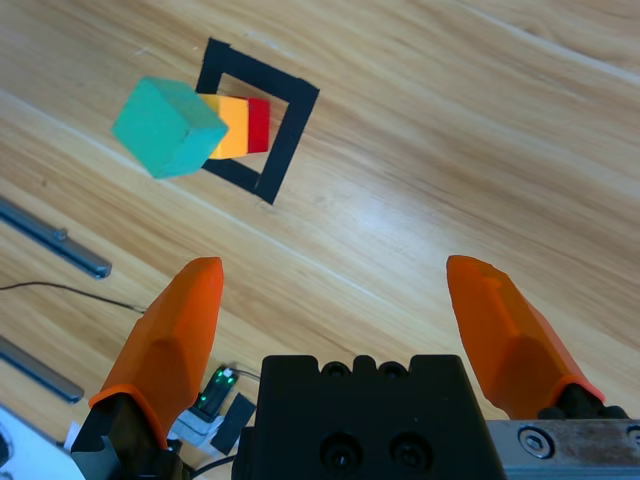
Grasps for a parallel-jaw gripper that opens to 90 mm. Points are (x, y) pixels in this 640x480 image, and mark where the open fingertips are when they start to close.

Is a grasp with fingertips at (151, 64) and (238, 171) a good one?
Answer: Yes

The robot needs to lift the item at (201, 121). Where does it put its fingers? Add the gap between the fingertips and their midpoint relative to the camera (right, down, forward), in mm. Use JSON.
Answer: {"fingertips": [[185, 61], [194, 190]], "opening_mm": 77, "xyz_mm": [-80, -74, 242]}

